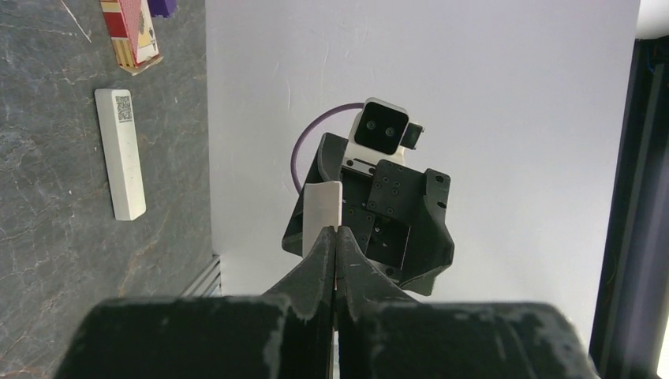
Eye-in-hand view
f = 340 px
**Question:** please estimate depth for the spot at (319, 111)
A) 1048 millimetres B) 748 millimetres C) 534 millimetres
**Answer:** B

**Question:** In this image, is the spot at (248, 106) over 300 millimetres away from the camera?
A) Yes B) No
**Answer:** A

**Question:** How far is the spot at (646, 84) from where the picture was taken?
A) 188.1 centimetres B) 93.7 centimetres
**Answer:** A

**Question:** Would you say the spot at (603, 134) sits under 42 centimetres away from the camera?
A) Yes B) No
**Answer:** B

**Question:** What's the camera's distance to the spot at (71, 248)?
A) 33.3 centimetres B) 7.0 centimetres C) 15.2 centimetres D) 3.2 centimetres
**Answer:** A

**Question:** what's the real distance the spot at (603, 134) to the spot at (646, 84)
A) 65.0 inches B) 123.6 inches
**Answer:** A

